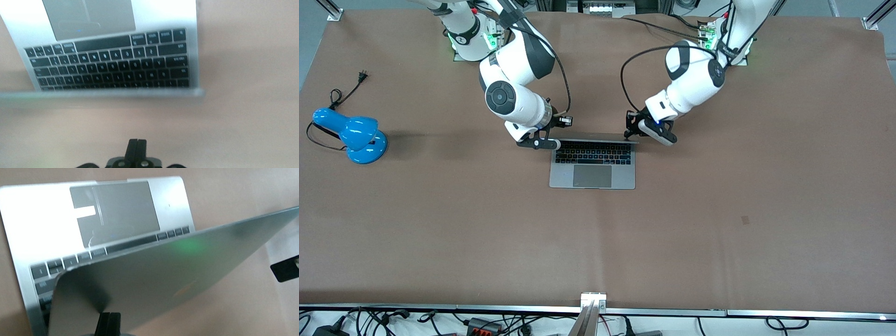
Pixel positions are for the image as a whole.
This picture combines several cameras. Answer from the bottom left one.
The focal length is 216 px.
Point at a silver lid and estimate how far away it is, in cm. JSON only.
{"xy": [166, 269], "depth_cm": 18.8}
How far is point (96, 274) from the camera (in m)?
0.130
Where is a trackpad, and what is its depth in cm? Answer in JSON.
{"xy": [114, 210], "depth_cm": 31.0}
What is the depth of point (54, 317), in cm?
14.3
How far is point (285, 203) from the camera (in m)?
0.634
